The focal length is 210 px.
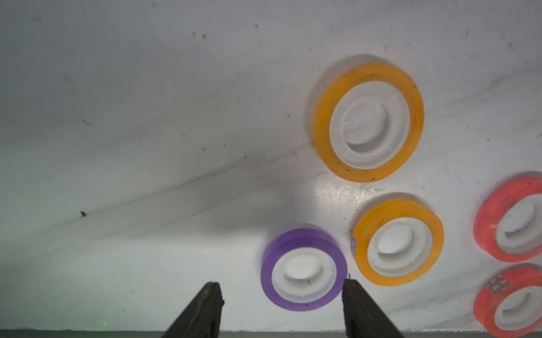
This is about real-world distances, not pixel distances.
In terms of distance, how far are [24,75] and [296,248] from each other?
153 millimetres

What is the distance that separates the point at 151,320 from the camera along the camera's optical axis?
15.1 centimetres

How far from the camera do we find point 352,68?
98 millimetres

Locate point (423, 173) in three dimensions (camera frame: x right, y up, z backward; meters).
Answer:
(0.087, -0.002, -0.118)

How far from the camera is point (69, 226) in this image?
11.8cm

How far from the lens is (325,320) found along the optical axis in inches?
5.95

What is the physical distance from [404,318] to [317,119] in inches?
6.19

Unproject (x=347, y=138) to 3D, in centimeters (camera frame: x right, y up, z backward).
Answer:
(4.0, 1.5, -10.9)

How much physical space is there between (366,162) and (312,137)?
3.3cm

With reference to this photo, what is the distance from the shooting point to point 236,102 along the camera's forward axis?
0.331 ft

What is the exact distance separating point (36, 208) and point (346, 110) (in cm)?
17.0

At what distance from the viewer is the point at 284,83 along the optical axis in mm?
99

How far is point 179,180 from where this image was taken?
0.112 metres

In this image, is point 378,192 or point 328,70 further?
point 378,192

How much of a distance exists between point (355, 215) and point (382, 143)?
0.139 feet

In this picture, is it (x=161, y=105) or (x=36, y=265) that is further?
(x=36, y=265)

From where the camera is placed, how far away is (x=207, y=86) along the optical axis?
0.322 ft

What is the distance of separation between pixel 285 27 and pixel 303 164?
61mm

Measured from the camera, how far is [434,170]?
4.62 inches

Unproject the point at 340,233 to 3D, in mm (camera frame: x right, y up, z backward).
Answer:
(43, -37, -128)
